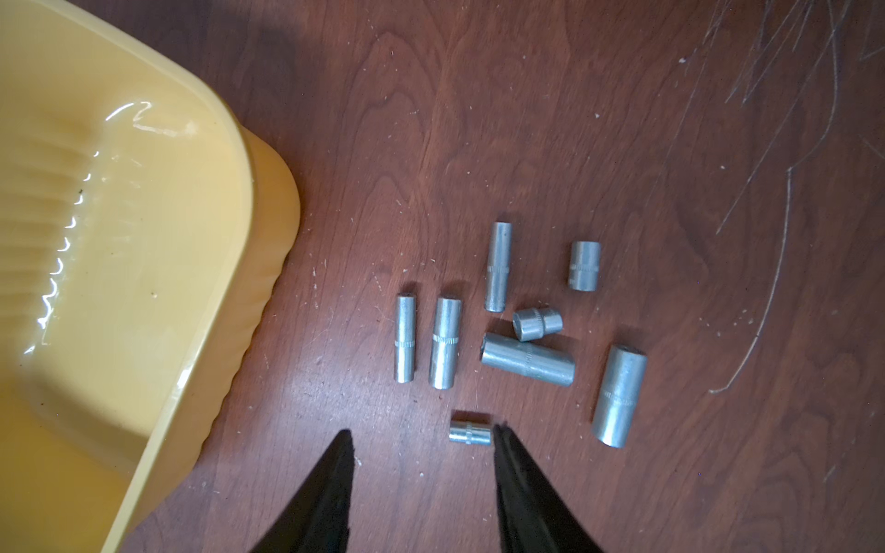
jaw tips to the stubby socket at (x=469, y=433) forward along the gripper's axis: 0.05 m
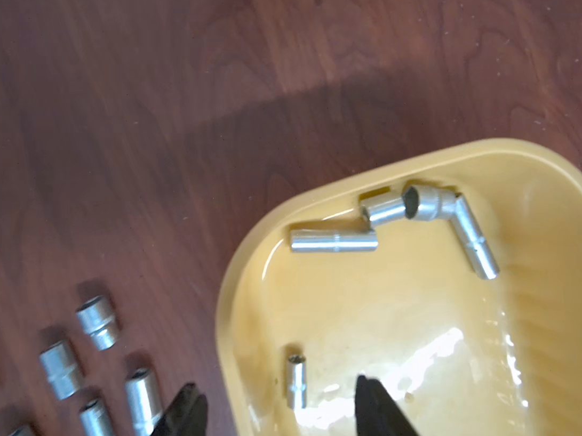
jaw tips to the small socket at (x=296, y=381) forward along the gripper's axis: 0.06 m
